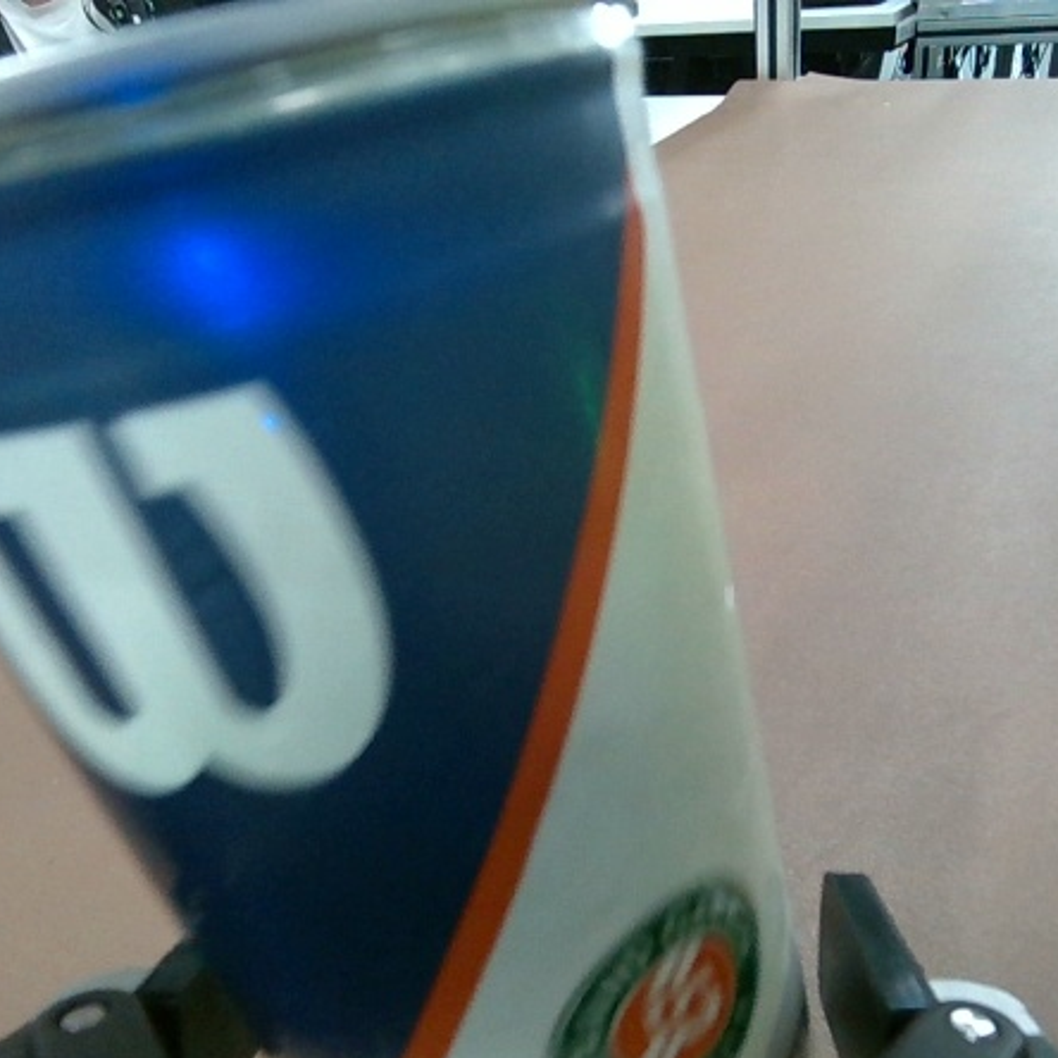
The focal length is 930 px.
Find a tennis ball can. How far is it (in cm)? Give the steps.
Position in the image: (361, 620)
Opposite edges: (8, 662), (721, 534)
Apparent span = √((721 - 8)² + (662 - 534)²) = 724 px
Physical span ≈ 6.9 cm
Distance = focal length · physical span / apparent span = 930 · 6.9 / 724 = 8.9 cm
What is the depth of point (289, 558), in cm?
7.9
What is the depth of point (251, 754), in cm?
8.5
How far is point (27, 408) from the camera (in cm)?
7.1
